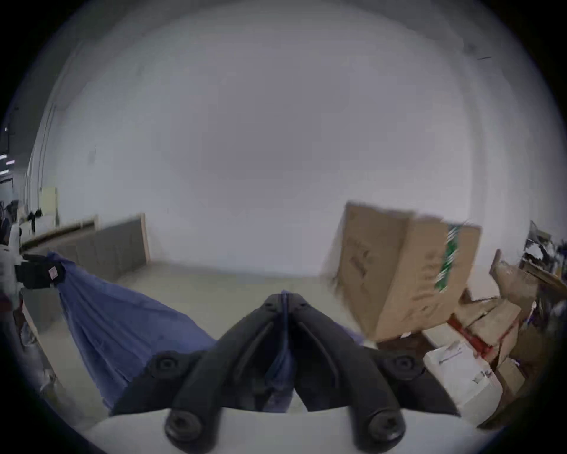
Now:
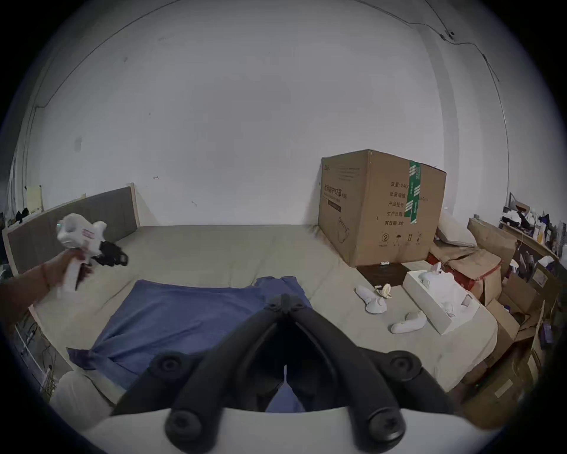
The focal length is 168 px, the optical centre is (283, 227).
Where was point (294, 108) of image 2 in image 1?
[317, 145]
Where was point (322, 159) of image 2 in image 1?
[348, 204]
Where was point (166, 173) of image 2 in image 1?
[176, 209]
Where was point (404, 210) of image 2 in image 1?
[434, 282]
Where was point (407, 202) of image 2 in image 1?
[439, 273]
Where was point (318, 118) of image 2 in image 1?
[344, 157]
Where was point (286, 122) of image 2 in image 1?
[308, 161]
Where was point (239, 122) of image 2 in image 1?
[256, 159]
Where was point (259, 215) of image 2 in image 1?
[274, 264]
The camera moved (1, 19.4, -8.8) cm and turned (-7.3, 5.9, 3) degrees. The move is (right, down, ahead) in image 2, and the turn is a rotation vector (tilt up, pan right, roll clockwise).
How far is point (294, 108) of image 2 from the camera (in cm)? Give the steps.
Same point in image 1: (317, 145)
Lens distortion: too large to triangulate
Depth by eye ≈ 98.5 cm
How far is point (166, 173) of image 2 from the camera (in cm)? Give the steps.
Same point in image 1: (176, 209)
Lens distortion: too large to triangulate
Depth by eye ≈ 103.6 cm
